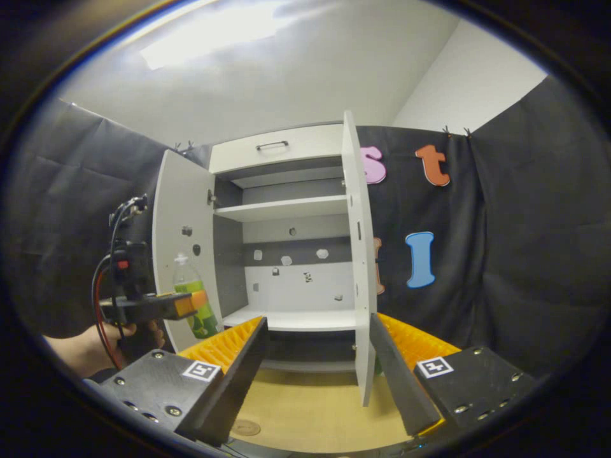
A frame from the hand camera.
Input: Point column 407, row 121 is how far from the camera?
Output: roughly 69.6 in
Input: camera to point column 190, row 360 distance pls
Output: roughly 2.7 in
Input: Which is the far one, point column 398, row 312 or point column 230, row 161?
Output: point column 398, row 312
Input: What's the camera's distance to point column 309, row 359?
Output: roughly 25.7 in
Input: depth from camera for point column 225, row 198
Output: roughly 30.4 in
Input: At what distance from the camera does point column 177, row 249 appear?
Output: roughly 18.5 in
